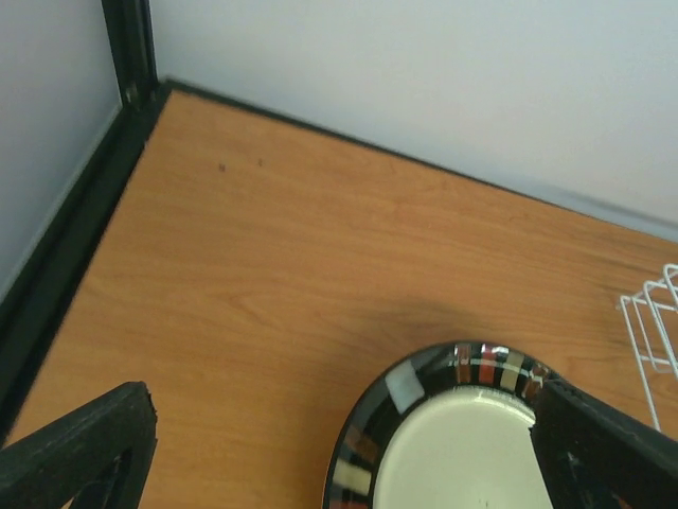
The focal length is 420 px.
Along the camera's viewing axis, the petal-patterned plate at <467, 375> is 29.2 cm out.
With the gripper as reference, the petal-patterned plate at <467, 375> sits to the right.
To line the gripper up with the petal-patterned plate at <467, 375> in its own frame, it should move 9.0 cm right and 12.8 cm down.
